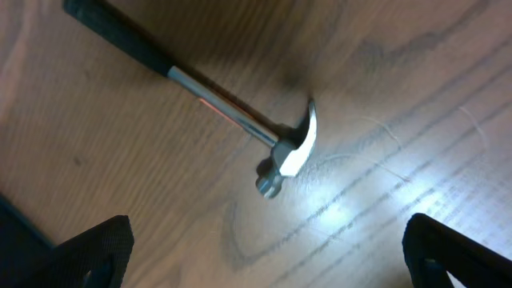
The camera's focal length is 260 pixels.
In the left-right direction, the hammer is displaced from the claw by 4.0 in to the left.
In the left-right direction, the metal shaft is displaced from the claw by 1.1 in to the left.
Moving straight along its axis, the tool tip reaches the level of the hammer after 4.2 in.
